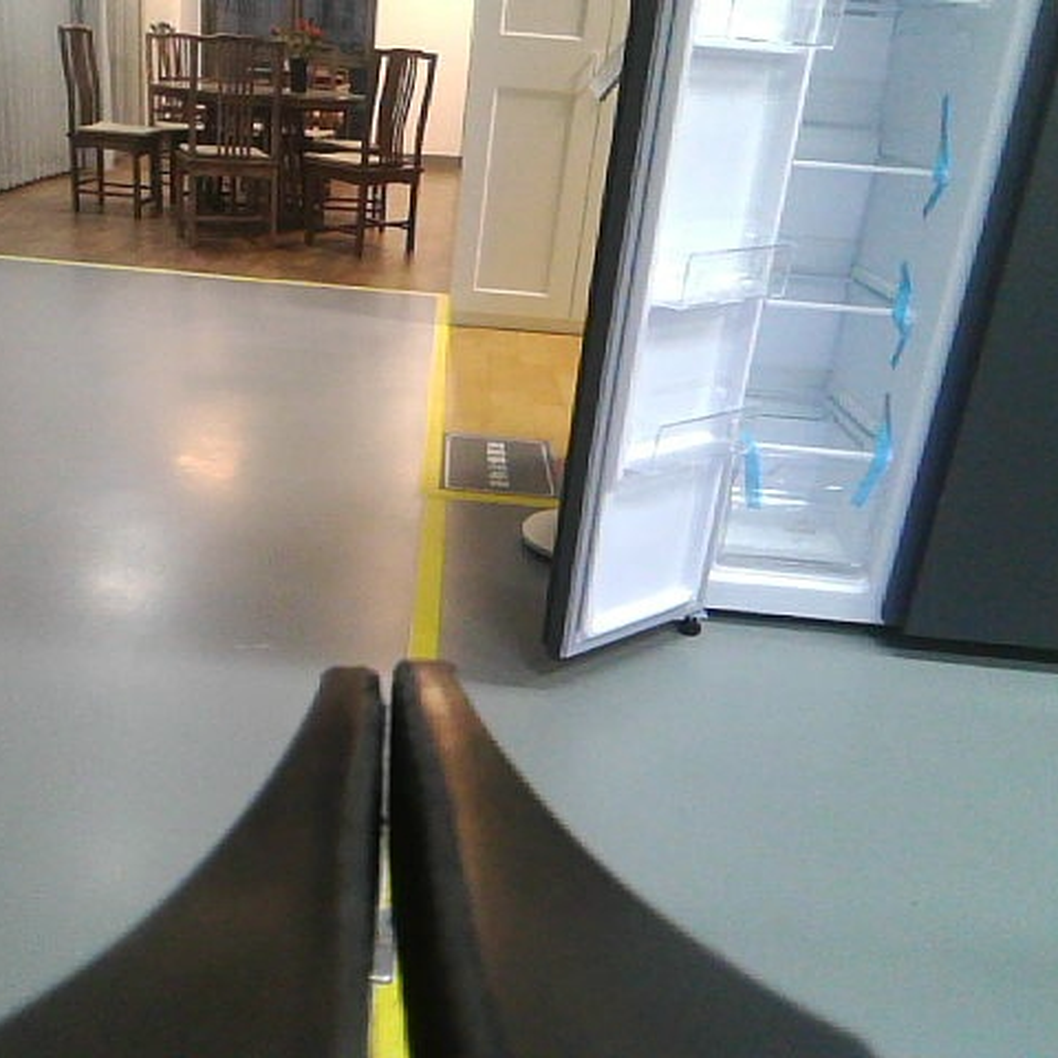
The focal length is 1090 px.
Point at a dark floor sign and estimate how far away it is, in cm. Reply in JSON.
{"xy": [481, 463], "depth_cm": 284.9}
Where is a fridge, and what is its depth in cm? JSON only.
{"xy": [814, 188], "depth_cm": 225.6}
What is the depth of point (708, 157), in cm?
163.1
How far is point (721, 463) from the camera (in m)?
1.899
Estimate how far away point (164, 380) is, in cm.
337.0
